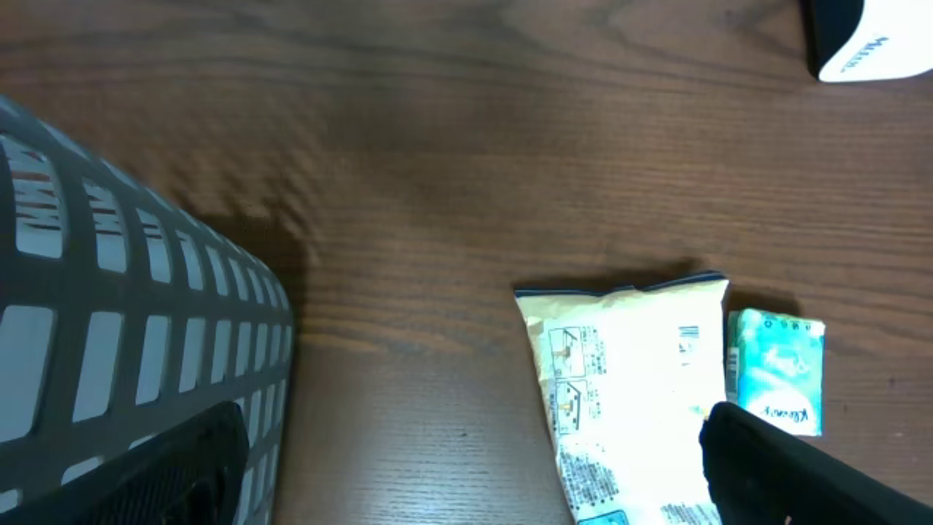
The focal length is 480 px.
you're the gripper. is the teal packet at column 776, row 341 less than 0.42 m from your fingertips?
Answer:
yes
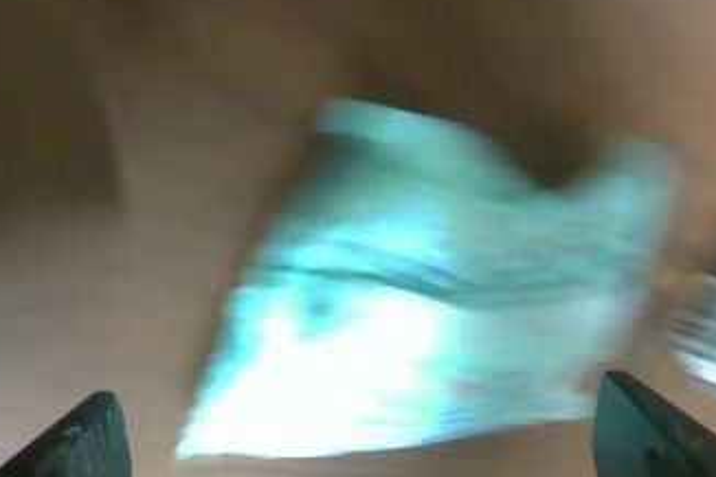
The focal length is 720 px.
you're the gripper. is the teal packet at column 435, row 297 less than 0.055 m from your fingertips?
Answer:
no
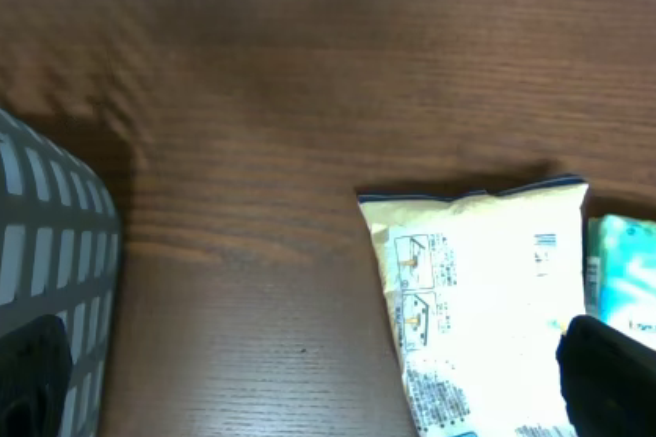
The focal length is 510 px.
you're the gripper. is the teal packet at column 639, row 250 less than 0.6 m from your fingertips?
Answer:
yes
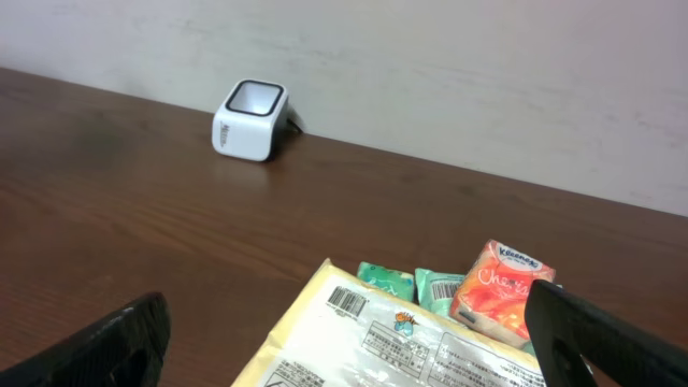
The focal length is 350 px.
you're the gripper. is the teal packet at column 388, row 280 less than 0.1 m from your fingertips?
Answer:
no
